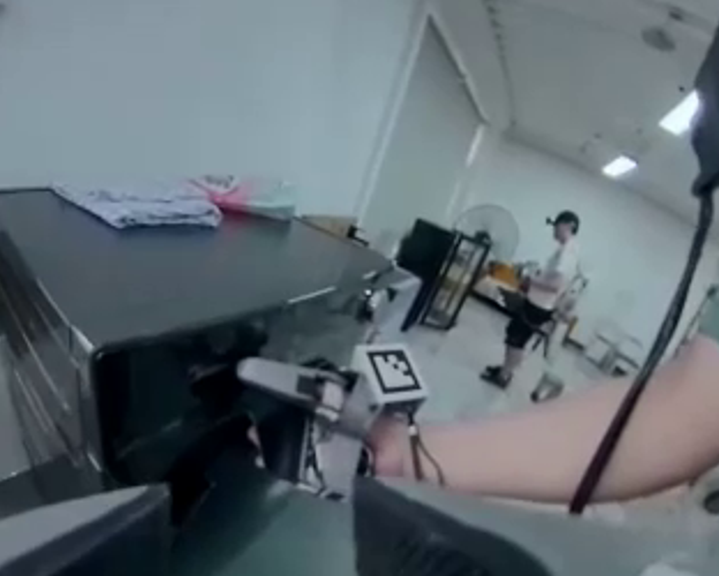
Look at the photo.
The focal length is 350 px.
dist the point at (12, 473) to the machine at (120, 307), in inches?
Around 39.6 in, point to point.

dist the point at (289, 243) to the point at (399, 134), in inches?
Around 98.6 in, point to point.

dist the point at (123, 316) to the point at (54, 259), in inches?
Around 5.6 in, point to point.

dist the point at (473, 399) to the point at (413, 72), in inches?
Around 106.1 in, point to point.

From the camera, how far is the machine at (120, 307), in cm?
Depth: 25.5 cm.

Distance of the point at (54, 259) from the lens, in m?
The depth is 0.277 m.

